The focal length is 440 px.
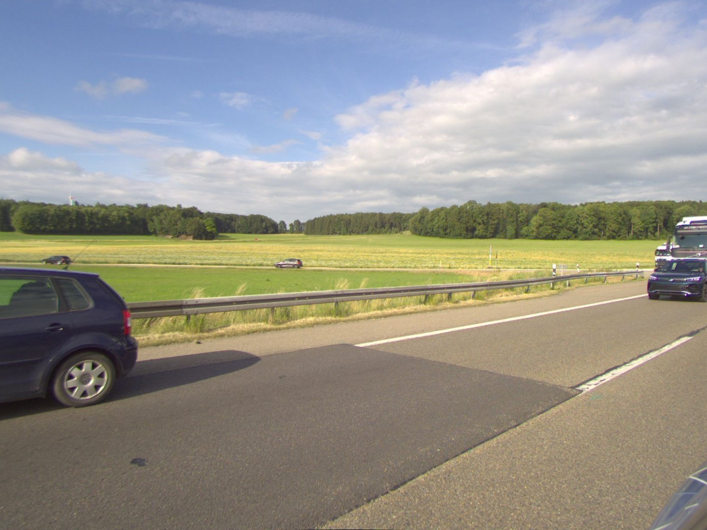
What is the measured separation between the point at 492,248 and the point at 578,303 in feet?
177

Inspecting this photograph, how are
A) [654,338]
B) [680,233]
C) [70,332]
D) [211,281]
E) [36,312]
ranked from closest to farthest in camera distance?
[70,332] < [36,312] < [654,338] < [680,233] < [211,281]

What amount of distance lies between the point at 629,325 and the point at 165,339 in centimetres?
1021

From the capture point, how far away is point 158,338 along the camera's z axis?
8.10 m

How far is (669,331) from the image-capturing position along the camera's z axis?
951 centimetres

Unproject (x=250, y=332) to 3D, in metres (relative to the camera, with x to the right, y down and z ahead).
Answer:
(-2.19, 1.38, 9.30)

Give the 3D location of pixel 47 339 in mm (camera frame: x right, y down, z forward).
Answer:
(-3000, 703, 4295)

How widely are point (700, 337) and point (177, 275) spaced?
2101 inches

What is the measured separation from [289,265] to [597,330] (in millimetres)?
59552

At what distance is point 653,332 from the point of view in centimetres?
918

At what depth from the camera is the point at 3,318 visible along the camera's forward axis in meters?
4.69

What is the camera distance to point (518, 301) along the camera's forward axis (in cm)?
1630

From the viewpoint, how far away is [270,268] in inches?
2586

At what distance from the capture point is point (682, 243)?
902 inches

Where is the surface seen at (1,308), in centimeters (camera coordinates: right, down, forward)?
(-388, 46, 481)

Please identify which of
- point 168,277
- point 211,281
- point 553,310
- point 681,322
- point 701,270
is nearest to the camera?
point 681,322

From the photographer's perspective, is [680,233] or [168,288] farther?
[168,288]

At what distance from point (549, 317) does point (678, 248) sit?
1629cm

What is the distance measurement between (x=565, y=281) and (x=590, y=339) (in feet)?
70.4

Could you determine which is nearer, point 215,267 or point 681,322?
point 681,322

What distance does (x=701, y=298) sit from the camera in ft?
57.2

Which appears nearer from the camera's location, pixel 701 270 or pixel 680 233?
pixel 701 270

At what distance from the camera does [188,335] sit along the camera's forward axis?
8554 mm
